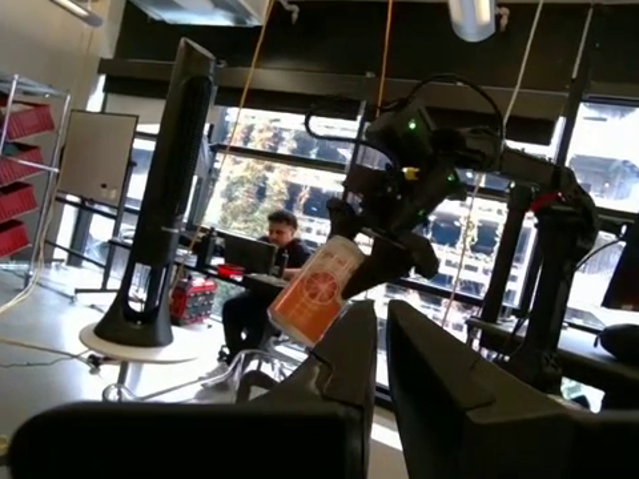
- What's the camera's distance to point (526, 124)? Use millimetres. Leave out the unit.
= 3106
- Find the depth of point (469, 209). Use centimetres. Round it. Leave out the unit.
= 330
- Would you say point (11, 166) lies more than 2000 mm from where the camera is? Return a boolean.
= true
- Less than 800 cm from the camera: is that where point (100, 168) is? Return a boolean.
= true
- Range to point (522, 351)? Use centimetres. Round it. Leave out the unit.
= 68
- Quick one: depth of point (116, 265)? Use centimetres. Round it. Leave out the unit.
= 389
